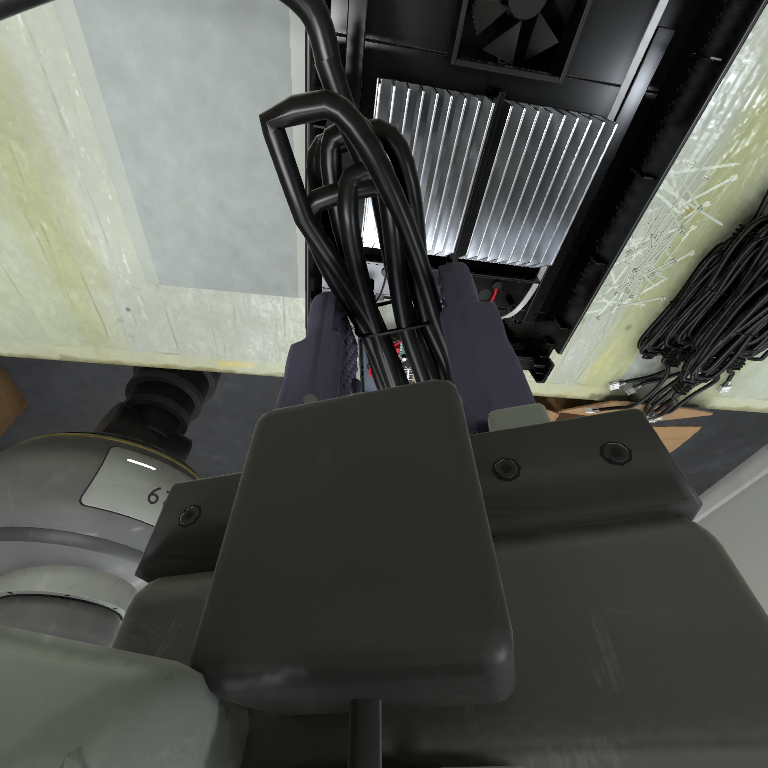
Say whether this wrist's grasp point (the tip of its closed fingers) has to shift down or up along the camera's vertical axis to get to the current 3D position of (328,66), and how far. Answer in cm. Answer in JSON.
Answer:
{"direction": "up", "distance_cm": 4.8}

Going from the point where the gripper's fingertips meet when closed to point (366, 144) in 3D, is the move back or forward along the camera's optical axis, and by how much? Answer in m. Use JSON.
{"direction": "back", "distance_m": 0.052}

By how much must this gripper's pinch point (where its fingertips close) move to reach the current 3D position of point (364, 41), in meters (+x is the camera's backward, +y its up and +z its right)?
(-0.071, 0.168, -0.016)

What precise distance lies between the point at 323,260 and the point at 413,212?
3.3 cm

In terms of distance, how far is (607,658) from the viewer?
46 mm

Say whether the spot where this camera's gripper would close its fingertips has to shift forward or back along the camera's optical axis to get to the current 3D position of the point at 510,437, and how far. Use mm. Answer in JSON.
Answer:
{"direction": "back", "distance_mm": 83}

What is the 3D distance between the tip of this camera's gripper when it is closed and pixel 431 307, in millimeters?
21

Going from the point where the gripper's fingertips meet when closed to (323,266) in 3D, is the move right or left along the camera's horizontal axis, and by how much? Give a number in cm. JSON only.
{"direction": "left", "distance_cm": 2.5}

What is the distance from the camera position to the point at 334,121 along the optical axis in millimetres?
103

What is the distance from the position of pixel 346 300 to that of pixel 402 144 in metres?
0.053

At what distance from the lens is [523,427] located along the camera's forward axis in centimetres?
7.3

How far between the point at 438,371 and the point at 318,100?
11.0 cm

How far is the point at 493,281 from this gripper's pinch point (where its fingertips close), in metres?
0.213

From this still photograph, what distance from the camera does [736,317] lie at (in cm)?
40.0

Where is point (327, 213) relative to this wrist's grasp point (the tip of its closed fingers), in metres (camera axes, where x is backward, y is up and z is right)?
(0.028, 0.025, -0.023)

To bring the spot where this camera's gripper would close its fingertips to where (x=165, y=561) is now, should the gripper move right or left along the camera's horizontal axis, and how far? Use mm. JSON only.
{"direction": "left", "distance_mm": 44}

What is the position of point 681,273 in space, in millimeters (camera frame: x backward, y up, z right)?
(-432, 122, 328)

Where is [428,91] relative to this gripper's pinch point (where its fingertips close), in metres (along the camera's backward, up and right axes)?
(-0.087, 0.151, 0.023)

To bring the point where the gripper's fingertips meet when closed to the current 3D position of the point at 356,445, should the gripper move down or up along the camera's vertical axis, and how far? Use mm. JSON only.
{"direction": "down", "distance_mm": 38}

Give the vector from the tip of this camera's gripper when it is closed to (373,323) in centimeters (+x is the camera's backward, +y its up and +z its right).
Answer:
(1.3, -0.8, -0.8)
